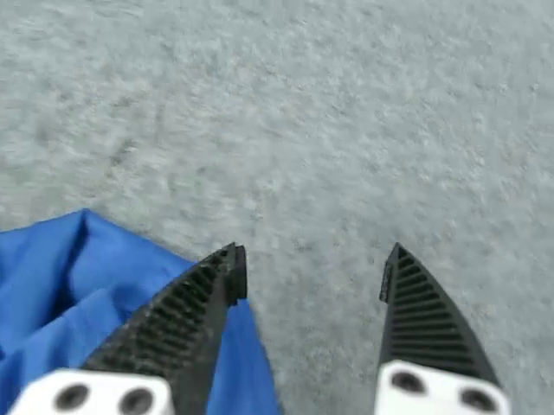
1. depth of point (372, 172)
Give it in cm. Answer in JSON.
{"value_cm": 25.4}
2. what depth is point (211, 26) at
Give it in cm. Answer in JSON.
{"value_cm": 27.9}
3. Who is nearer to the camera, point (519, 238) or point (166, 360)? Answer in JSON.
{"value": "point (166, 360)"}
